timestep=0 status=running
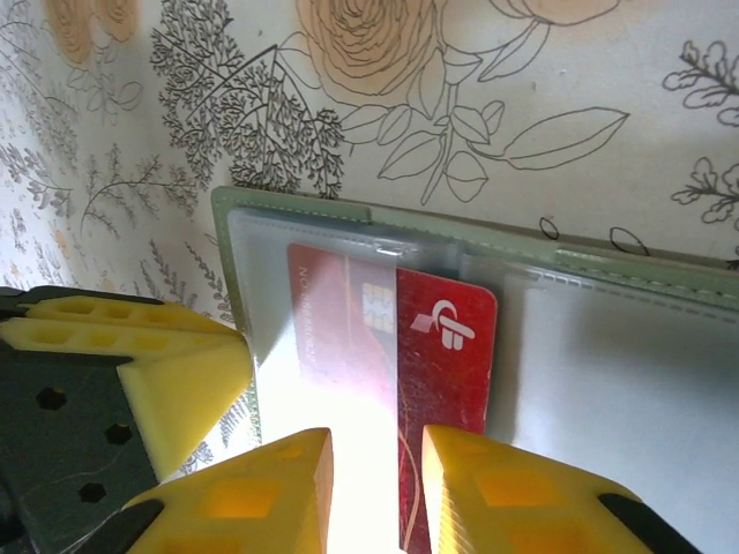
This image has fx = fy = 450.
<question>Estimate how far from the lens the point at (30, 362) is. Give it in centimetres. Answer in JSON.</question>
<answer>{"result_cm": 10.2}</answer>
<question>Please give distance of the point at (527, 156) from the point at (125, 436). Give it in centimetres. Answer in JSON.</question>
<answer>{"result_cm": 11.6}</answer>
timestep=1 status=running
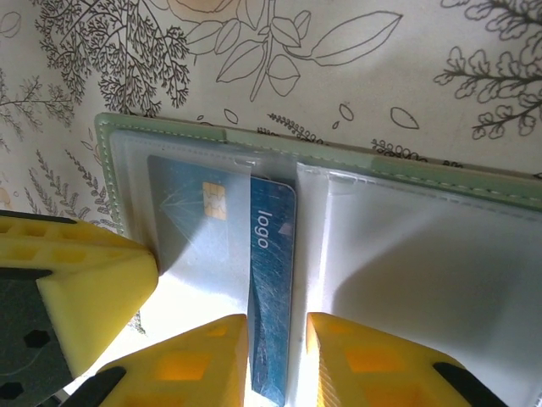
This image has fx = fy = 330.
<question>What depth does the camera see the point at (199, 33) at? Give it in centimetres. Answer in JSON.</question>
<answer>{"result_cm": 9.2}</answer>
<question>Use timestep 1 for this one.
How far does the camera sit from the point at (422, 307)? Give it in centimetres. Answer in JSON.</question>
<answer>{"result_cm": 8.1}</answer>
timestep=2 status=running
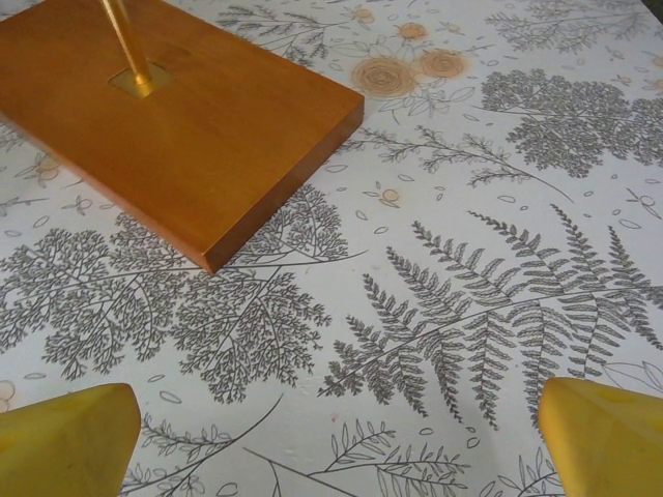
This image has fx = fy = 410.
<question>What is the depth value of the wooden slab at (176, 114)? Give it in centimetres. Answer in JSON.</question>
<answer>{"result_cm": 20.3}</answer>
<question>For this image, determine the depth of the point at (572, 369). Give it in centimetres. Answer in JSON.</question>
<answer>{"result_cm": 16.1}</answer>
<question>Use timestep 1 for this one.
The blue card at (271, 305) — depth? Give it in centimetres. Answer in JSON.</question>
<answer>{"result_cm": 10.3}</answer>
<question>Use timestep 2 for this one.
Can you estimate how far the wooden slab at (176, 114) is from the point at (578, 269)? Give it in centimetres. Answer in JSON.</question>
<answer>{"result_cm": 20.8}</answer>
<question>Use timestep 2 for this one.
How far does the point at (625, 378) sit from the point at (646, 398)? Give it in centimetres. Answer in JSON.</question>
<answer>{"result_cm": 10.1}</answer>
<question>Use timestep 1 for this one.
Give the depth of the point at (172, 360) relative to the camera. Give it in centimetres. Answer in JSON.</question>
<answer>{"result_cm": 7.0}</answer>
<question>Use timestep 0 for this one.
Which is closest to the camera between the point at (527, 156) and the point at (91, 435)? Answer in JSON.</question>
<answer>{"result": "point at (527, 156)"}</answer>
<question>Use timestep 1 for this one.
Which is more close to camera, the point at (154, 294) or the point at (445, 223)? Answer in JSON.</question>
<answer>{"result": "point at (445, 223)"}</answer>
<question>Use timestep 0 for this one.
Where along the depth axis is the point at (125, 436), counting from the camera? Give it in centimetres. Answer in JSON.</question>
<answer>{"result_cm": 11.4}</answer>
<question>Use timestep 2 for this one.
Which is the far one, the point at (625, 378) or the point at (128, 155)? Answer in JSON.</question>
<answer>{"result": "point at (128, 155)"}</answer>
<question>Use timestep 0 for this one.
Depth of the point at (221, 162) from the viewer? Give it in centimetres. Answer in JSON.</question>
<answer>{"result_cm": 13.9}</answer>
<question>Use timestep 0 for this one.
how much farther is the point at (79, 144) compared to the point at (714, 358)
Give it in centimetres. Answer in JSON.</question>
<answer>{"result_cm": 13.1}</answer>
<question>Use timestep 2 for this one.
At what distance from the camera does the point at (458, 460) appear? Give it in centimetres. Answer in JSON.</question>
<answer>{"result_cm": 14.2}</answer>
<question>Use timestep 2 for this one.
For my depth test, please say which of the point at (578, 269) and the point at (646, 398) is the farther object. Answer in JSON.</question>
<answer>{"result": "point at (578, 269)"}</answer>
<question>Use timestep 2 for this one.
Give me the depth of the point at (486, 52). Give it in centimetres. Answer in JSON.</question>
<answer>{"result_cm": 26.9}</answer>
